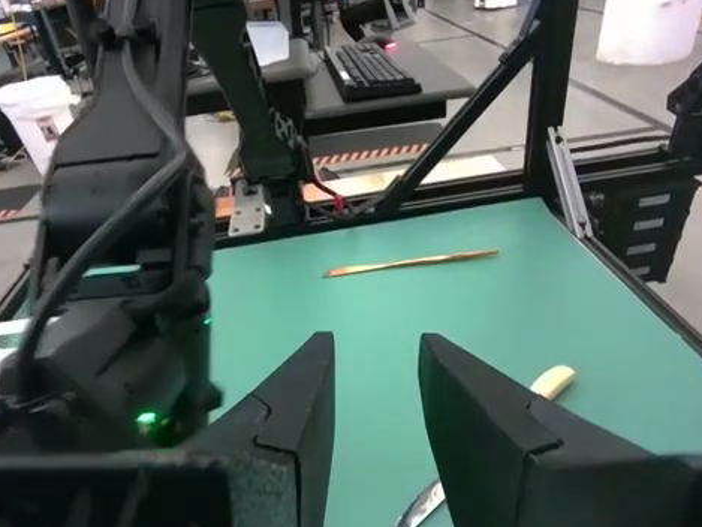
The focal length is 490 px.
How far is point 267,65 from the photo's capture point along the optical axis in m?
0.98

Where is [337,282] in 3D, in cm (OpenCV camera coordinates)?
(-1.7, 2.3, 58.9)

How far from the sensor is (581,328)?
0.49m

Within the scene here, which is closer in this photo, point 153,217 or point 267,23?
point 153,217

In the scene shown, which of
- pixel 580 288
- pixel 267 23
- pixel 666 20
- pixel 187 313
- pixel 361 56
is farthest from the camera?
pixel 666 20

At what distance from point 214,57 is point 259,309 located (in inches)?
10.69

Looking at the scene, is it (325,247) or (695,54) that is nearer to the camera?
(325,247)

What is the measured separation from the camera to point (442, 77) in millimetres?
1078

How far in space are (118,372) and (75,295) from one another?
0.170ft

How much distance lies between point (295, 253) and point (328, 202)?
0.365 ft

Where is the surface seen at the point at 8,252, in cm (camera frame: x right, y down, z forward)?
(-188.8, -6.2, 257.8)

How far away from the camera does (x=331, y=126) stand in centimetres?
102.1

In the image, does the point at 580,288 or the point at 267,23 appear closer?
the point at 580,288

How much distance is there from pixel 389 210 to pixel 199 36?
0.36 m

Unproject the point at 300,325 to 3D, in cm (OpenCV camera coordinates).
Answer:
(-5.7, 6.8, 53.2)

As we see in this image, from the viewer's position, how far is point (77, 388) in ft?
0.56

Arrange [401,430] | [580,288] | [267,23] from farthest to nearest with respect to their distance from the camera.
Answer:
[267,23] > [580,288] > [401,430]

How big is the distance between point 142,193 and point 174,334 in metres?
0.07

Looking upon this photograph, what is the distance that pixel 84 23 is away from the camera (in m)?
0.91

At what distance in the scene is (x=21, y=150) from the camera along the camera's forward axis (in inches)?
149.24

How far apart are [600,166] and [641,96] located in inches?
120.16

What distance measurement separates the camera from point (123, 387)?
186mm

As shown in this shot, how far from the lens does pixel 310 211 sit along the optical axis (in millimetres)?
712
